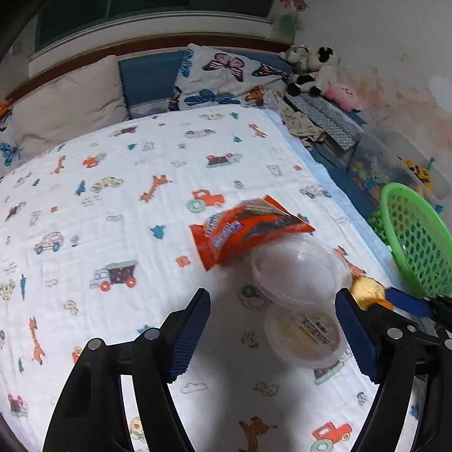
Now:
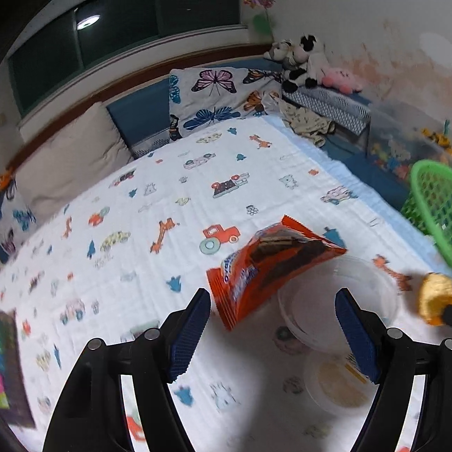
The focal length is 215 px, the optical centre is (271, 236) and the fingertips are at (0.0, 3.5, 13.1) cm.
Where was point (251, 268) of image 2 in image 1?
[236, 222]
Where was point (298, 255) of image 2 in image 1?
[276, 221]
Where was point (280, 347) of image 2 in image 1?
[243, 303]
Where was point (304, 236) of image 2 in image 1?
[282, 211]
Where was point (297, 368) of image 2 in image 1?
[256, 323]
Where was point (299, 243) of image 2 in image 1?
[278, 213]
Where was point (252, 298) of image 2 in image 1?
[232, 248]
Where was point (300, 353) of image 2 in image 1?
[260, 310]
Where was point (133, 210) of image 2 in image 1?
[129, 161]
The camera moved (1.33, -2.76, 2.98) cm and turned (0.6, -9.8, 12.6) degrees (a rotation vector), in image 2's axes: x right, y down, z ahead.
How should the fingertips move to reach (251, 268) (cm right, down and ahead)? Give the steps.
In image 1: (236, 222)
Lens distortion: small
Corrected for the turn = (236, 222) rotated by (-0.6, 9.8, -12.6) degrees = (271, 228)
Shift in y = 228 - 268 = -40 px
Pixels from centre = 228 - 236 = -8 px
Depth = (focal length · move down - pixels from centre · move ahead) / shift = (215 · (-2.76) - (-8) · 2.98) / (-40) = (-593.4 - (-23.84)) / (-40) = -569.56 / (-40) = 14.2 cm
Right of the camera = (x - centre x) · depth / focal length = (251 - 271) · 14.2 / 215 = -1.3 cm
Down from the camera = (y - centre y) · depth / focal length = (268 - 236) · 14.2 / 215 = 2.1 cm
Offset = (right, down, depth) - fingertips = (-1.3, 2.1, 14.2) - (0.0, 3.5, 13.1) = (-1.3, -1.4, 1.1) cm
If I closed now, would that point be between the fingertips? maybe
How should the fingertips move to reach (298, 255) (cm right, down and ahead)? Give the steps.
In image 1: (276, 221)
Lens distortion: small
Corrected for the turn = (276, 221) rotated by (-0.6, 9.8, -12.6) degrees = (310, 218)
Shift in y = 218 - 255 = -37 px
Pixels from centre = 218 - 236 = -18 px
Depth = (focal length · move down - pixels from centre · move ahead) / shift = (215 · (-2.76) - (-18) · 2.98) / (-37) = (-593.4 - (-53.64)) / (-37) = -539.76 / (-37) = 14.6 cm
Right of the camera = (x - centre x) · depth / focal length = (298 - 271) · 14.6 / 215 = 1.8 cm
Down from the camera = (y - centre y) · depth / focal length = (255 - 236) · 14.6 / 215 = 1.3 cm
Offset = (right, down, depth) - fingertips = (1.8, 1.3, 14.6) - (0.0, 3.5, 13.1) = (1.8, -2.2, 1.5) cm
If I closed now, would that point be between the fingertips? no
